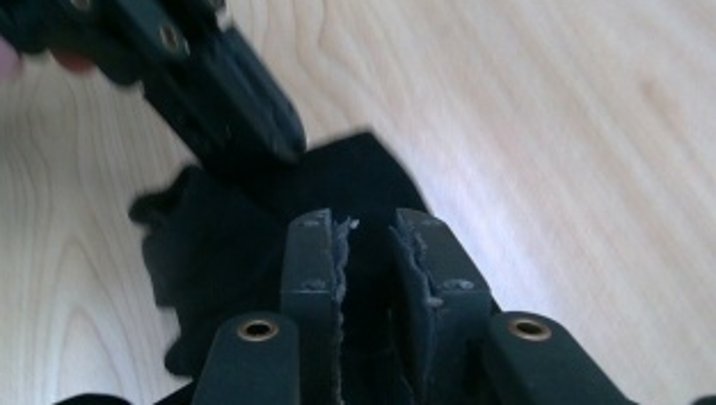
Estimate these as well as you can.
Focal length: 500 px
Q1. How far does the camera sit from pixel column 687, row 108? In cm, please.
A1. Approx. 19.1 cm

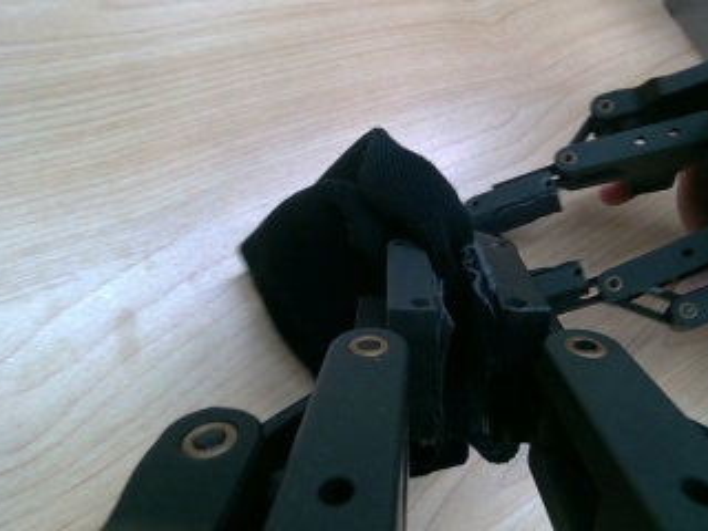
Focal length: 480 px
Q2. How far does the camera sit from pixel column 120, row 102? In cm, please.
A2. Approx. 17.4 cm

